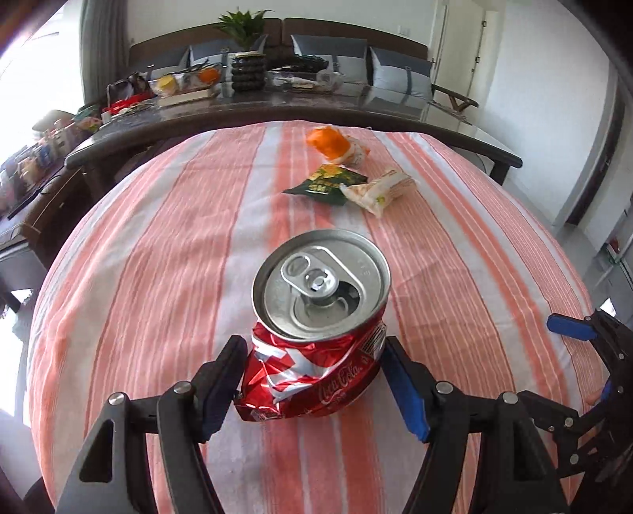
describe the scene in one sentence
A crushed Coca-Cola can sits between black gripper jaws on a striped cloth, with a few wrappers behind it and a dark table and sofa in the background.
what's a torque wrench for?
It tightens a bolt or nut to a specific torque.
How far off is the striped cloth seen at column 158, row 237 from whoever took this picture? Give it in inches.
About 6.7 inches
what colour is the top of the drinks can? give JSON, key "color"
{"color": "silver"}
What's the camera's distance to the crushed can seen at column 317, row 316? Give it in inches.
About 3.4 inches
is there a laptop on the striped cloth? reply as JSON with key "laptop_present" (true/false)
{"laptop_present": false}
